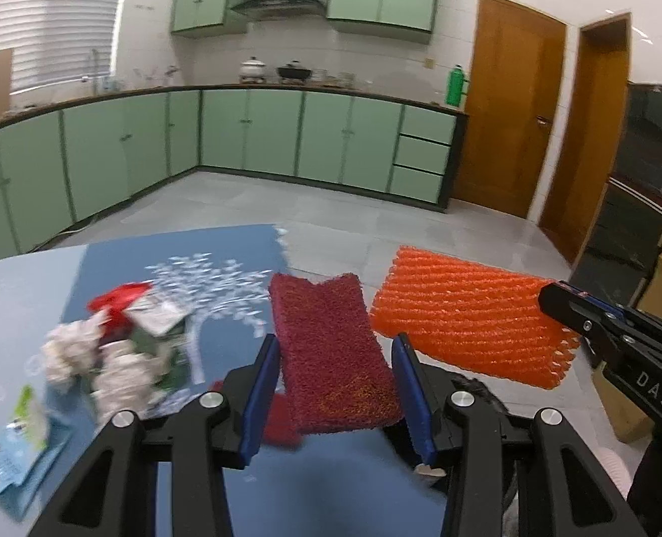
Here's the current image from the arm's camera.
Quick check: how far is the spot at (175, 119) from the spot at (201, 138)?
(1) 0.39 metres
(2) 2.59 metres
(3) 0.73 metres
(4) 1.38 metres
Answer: 1
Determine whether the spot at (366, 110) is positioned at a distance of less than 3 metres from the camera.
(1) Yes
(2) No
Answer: 1
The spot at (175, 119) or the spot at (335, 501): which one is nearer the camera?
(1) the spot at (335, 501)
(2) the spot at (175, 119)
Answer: 1
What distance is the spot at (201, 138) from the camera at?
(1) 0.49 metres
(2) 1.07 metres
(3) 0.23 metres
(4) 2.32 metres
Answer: 4
